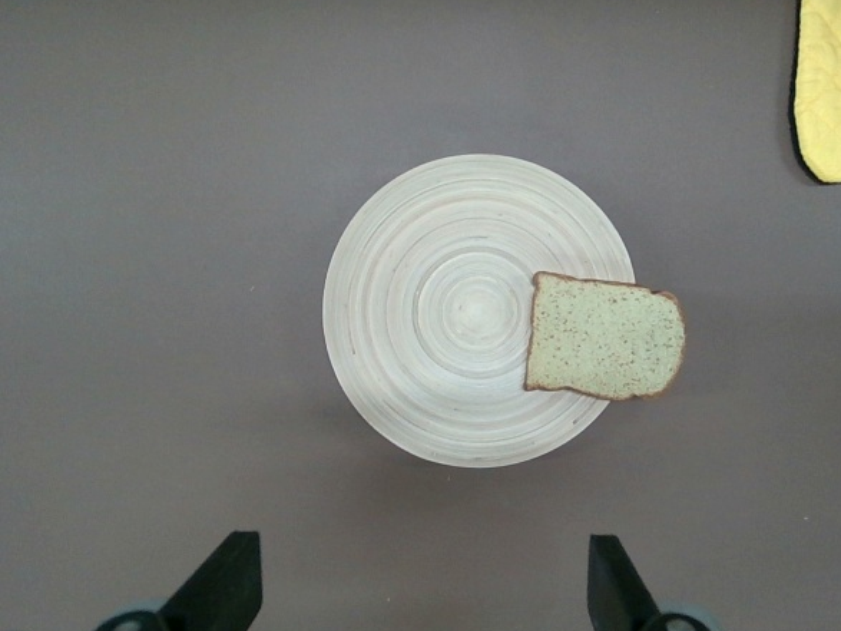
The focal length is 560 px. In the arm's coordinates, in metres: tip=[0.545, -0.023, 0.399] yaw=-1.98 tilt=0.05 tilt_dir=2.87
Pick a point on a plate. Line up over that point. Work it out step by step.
Plate: at (437, 260)
Where the gripper would land: (450, 341)
Offset right in the image ≈ -0.010 m
Offset up in the image ≈ 0.082 m
Image right, in the arm's axes = (cos(yaw), sin(yaw)) = (cos(-1.98), sin(-1.98)) = (-0.398, -0.917)
Image up, in the arm's axes = (-sin(yaw), cos(yaw)) = (0.917, -0.398)
Move = offset right × image right + offset up × image up = -0.010 × (-0.398, -0.917) + 0.082 × (0.917, -0.398) = (0.079, -0.023) m
Target = tip + move = (0.545, -0.023) + (0.079, -0.023) = (0.624, -0.046) m
Length of the move = √(0.079² + (-0.023)²) = 0.082 m
Lined up before the move (within 0.02 m)? 0.082 ≥ 0.02, so no
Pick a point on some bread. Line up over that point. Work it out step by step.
Bread: at (606, 342)
Where the gripper would land: (450, 341)
Offset right in the image ≈ 0.146 m
Offset up in the image ≈ 0.005 m
Image right, in the arm's axes = (cos(yaw), sin(yaw)) = (cos(-1.98), sin(-1.98)) = (-0.398, -0.917)
Image up, in the arm's axes = (-sin(yaw), cos(yaw)) = (0.917, -0.398)
Move = offset right × image right + offset up × image up = 0.146 × (-0.398, -0.917) + 0.005 × (0.917, -0.398) = (-0.054, -0.136) m
Target = tip + move = (0.545, -0.023) + (-0.054, -0.136) = (0.491, -0.159) m
Length of the move = √((-0.054)² + (-0.136)²) = 0.146 m
Lined up before the move (within 0.02 m)? 0.146 ≥ 0.02, so no
